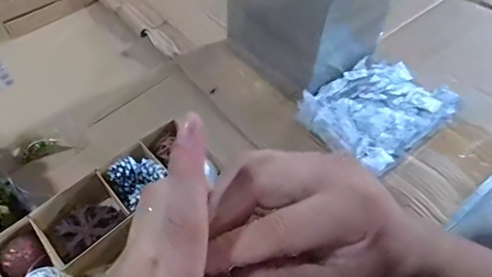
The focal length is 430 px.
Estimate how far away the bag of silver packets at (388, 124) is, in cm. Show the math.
Edge pixels: (298, 116), (459, 96)
True size ~ 25.8 cm
Size in the image = sqrt((459 - 298)**2 + (116 - 96)**2) = 162 px
Depth = focal length * true size / size in the image = 430 * 25.8 / 162 = 68.5 cm
